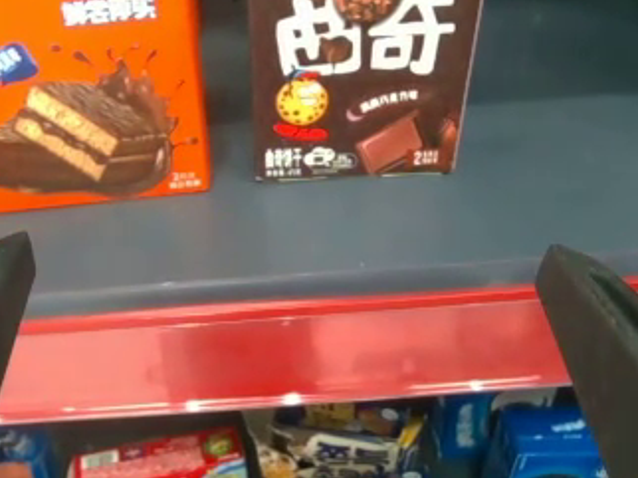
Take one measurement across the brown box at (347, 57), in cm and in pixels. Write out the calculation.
Physical size ≈ 8.3 cm
Endpoints: (252, 57), (470, 57)
Size in pixels = 470 - 252 = 218 px
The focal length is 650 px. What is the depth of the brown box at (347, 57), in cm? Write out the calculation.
Distance from the camera = focal length · physical size / size in pixels = 650 · 8.3 / 218 = 24.7 cm
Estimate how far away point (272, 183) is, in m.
0.278
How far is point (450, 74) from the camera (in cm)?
25.0
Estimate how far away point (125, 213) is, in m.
0.268
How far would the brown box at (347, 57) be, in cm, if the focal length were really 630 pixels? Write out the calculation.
Distance from the camera = focal length · physical size / size in pixels = 630 · 8.3 / 218 = 24.0 cm
